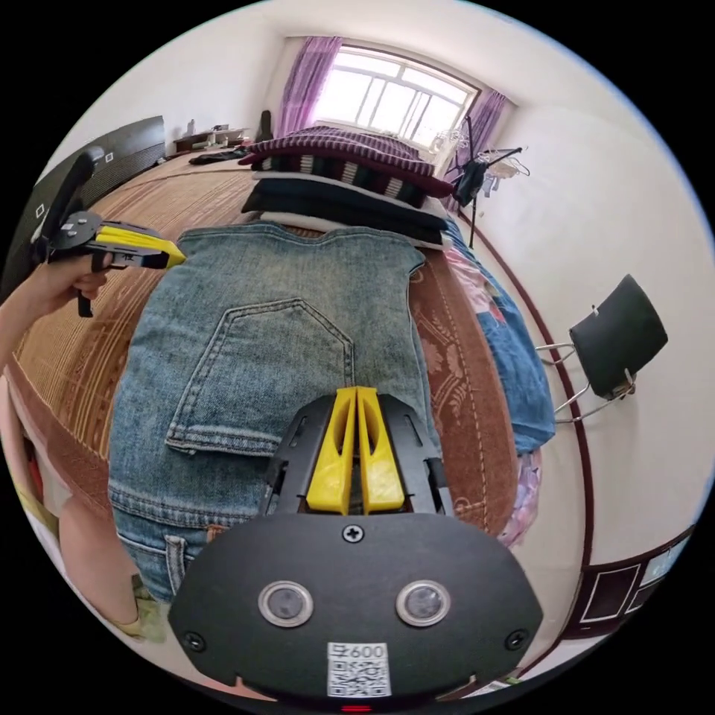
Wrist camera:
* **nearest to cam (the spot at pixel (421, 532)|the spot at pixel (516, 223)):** The spot at pixel (421, 532)
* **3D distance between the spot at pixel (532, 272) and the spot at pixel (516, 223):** 1.03 m
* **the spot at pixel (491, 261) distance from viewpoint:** 3.25 m
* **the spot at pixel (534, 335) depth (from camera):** 2.45 m
